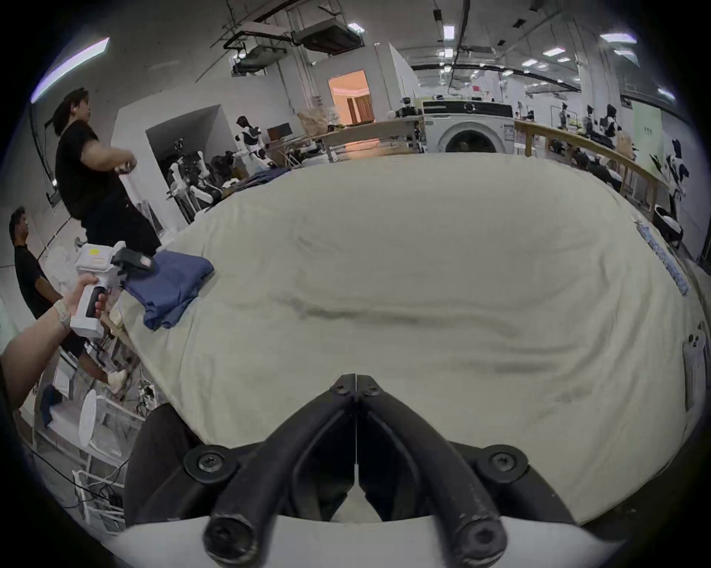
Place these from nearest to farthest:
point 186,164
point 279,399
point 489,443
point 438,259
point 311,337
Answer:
point 489,443 → point 279,399 → point 311,337 → point 438,259 → point 186,164

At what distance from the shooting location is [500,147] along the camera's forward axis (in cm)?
93.2

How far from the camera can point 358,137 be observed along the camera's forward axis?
4.360 feet

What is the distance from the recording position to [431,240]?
11.50 inches

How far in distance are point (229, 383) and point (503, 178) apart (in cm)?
73.0

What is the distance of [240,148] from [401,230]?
13.107 ft

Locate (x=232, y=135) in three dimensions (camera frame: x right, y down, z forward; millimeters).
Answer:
(-2788, -3363, 3432)

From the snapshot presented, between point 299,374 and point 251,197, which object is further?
point 251,197

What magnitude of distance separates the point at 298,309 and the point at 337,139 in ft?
5.351

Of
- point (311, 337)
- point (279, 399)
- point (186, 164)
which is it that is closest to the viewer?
point (279, 399)

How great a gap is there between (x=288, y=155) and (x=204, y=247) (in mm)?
4390

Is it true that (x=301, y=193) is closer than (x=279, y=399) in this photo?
No

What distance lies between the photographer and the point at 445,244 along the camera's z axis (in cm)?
27.9

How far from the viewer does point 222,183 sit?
12.169 ft

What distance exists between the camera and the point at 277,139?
13.757 feet

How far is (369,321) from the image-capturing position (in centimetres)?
21.2

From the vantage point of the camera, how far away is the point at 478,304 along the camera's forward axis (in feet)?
0.645

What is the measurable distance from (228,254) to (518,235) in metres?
0.559

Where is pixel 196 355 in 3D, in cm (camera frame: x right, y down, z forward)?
(-21.6, 9.7, 22.2)

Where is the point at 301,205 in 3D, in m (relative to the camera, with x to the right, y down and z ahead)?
(-0.144, -0.210, 0.524)

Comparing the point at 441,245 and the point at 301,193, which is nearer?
the point at 441,245

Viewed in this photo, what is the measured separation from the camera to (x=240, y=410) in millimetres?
164

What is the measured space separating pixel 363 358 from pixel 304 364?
58mm
